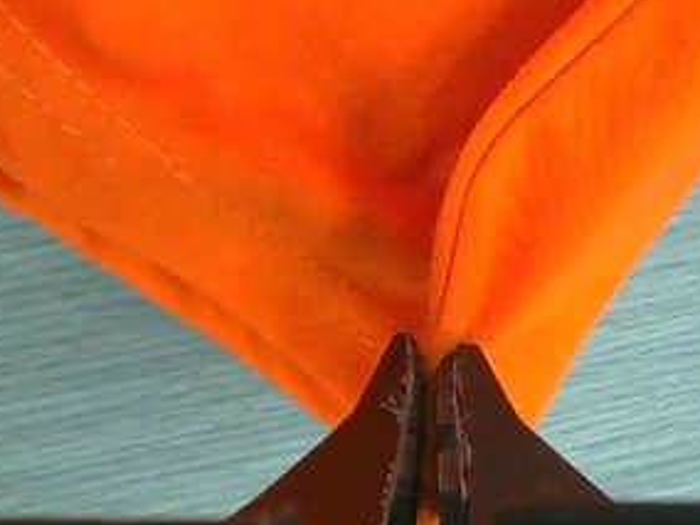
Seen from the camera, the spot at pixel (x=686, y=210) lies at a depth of 17.5 centimetres.
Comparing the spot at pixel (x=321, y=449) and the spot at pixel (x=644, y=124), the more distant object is the spot at pixel (x=644, y=124).
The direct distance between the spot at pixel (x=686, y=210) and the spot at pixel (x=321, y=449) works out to 10.3 centimetres.
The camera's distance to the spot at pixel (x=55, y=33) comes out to 14.2 centimetres.
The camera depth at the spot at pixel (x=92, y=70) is 14.4 centimetres.
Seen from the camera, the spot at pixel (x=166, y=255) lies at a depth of 15.4 centimetres.
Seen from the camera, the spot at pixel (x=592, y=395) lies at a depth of 18.8 centimetres.
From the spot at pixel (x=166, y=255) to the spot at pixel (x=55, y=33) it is 3.6 centimetres.
